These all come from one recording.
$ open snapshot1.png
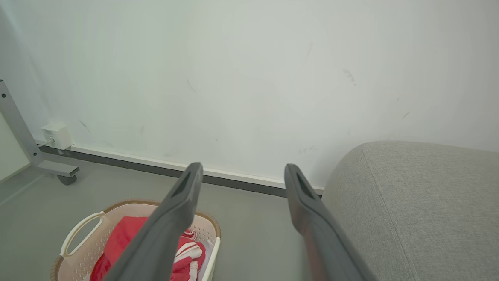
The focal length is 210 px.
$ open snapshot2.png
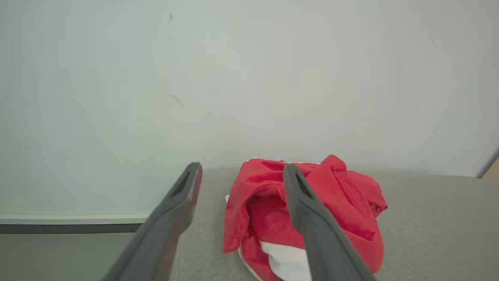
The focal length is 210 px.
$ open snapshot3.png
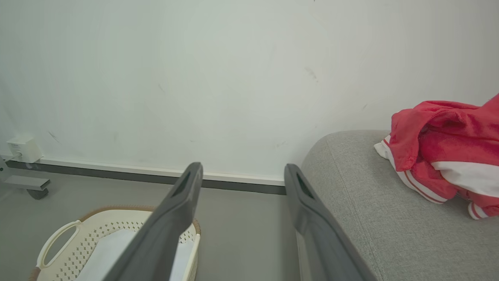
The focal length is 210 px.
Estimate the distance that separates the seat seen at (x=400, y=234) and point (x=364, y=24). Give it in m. 0.472
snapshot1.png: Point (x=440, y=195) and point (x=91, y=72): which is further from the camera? point (x=91, y=72)
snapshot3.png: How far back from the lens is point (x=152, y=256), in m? 0.060
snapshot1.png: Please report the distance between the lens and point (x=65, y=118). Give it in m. 0.798
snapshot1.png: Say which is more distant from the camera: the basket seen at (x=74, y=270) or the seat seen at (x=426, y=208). basket
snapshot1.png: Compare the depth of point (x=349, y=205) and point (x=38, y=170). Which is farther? point (x=38, y=170)
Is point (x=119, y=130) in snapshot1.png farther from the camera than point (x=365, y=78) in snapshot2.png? yes
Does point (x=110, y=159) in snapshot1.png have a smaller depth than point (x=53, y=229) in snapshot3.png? no
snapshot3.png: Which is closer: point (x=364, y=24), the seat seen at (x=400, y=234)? seat seen at (x=400, y=234)
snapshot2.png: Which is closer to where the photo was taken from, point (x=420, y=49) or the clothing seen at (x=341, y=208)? clothing seen at (x=341, y=208)
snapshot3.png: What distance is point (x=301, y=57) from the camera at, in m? 0.548
